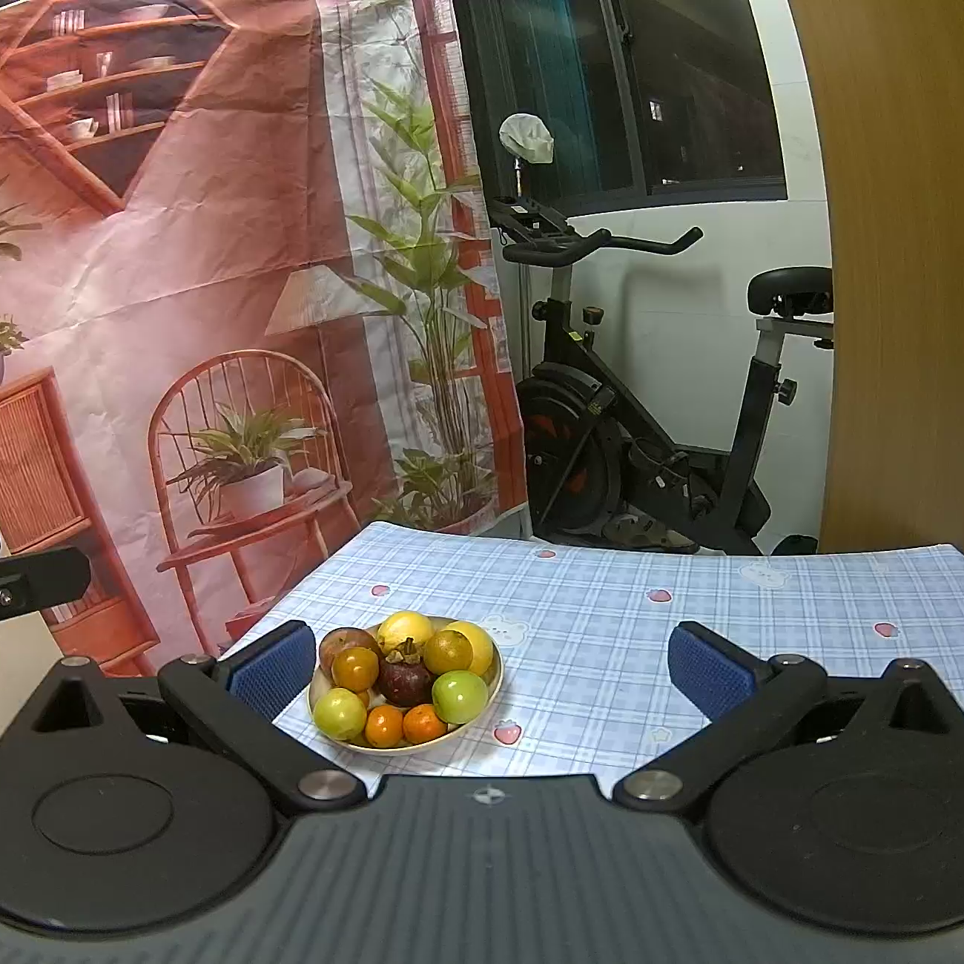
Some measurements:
Is the green fruit at x=457, y=694 thinner than 0.091 m across?
Yes
How should the orange at x=420, y=724 be displaced, using the camera's left/right, up/down and forward/back directions, so that it sits where the green fruit at x=457, y=694 is? (in metres) Positive means left and down and forward.
(-0.032, -0.032, -0.009)
How must the orange at x=420, y=724 translate in the camera frame (left/right, up/down, forward/back) to arrive where the brownish tomato-like fruit at x=346, y=637 is? (in metres) Use signs: + is left and down and forward.
(0.082, -0.052, 0.087)
